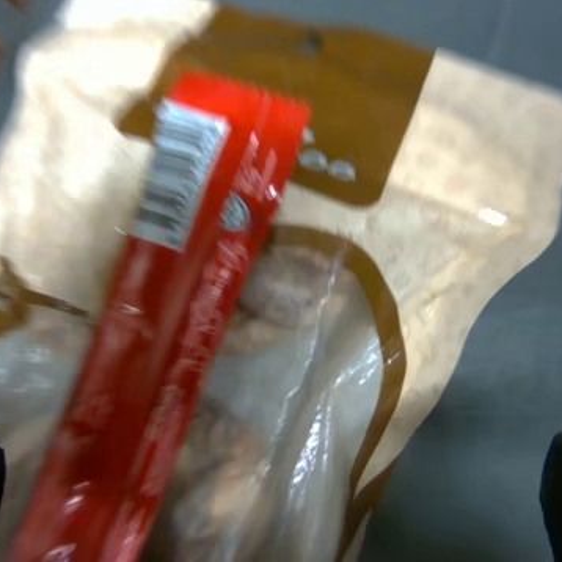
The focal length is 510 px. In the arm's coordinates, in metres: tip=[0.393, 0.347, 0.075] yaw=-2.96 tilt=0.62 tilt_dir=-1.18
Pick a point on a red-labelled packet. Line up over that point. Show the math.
Red-labelled packet: at (231, 127)
Spot straight below the gripper: (278, 441)
Gap right in the image ≈ -0.010 m
Gap up in the image ≈ 0.071 m
Image right, in the arm's axes = (cos(yaw), sin(yaw)) = (cos(-2.96), sin(-2.96)) = (-0.984, -0.181)
Image up, in the arm's axes = (-sin(yaw), cos(yaw)) = (0.181, -0.984)
Move = gap right · image right + gap up · image up = -0.010 · (-0.984, -0.181) + 0.071 · (0.181, -0.984) = (0.023, -0.068) m
New position = tip + move = (0.393, 0.347) + (0.023, -0.068) = (0.416, 0.279) m
Distance to move = √(0.023² + (-0.068)²) = 0.072 m
Already lined up (within 0.02 m)? 0.072 ≥ 0.02, so no
